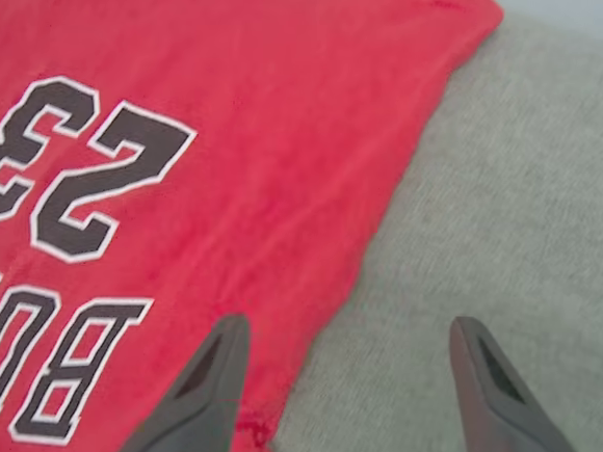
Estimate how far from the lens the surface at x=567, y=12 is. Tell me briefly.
Roughly 443 millimeters from the viewpoint.
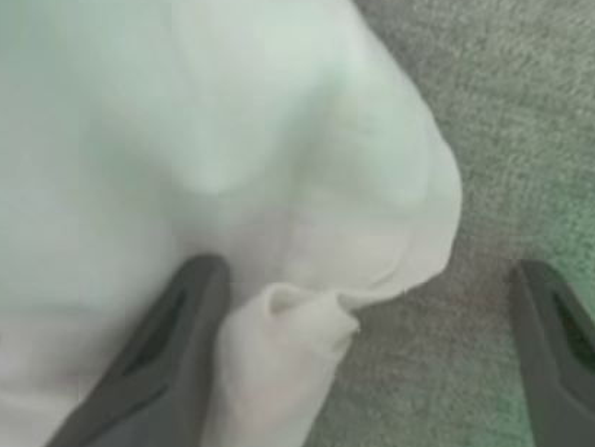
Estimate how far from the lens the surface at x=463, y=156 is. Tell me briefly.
Roughly 93 millimeters from the viewpoint.
